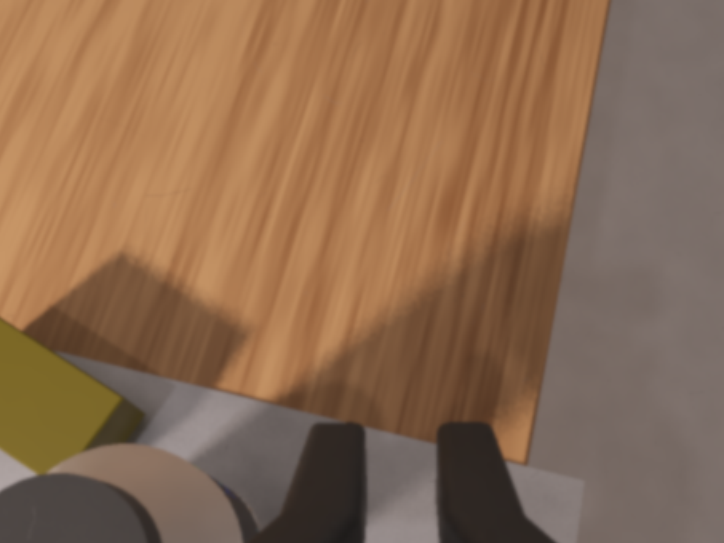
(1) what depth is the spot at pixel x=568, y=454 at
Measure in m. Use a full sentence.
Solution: In this image, the depth of the spot at pixel x=568, y=454 is roughly 1.167m.
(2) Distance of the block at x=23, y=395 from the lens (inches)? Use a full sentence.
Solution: The block at x=23, y=395 is at a depth of 9.0in.
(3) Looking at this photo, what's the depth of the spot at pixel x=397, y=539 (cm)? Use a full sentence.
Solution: The distance between the lens and the spot at pixel x=397, y=539 is 25.3cm.
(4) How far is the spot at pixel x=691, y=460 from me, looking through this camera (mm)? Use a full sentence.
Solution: The spot at pixel x=691, y=460 is at a depth of 1176mm.
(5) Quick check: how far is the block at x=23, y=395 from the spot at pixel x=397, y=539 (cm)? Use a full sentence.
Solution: Measured point to point, the block at x=23, y=395 and the spot at pixel x=397, y=539 are 12.8cm apart.
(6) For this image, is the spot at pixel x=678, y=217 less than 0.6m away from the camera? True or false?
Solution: false
